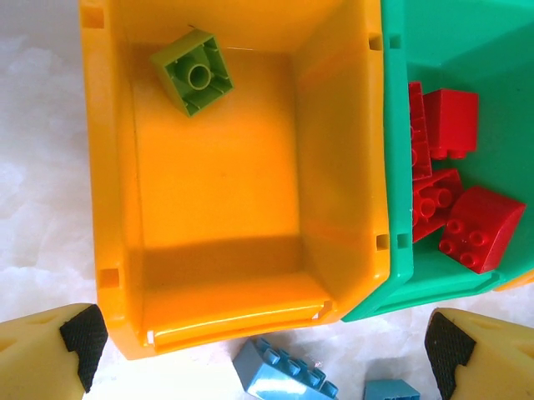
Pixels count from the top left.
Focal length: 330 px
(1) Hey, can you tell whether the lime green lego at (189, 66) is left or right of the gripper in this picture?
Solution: left
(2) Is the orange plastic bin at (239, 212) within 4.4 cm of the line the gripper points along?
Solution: Yes.
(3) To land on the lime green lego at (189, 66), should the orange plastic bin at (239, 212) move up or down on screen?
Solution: up
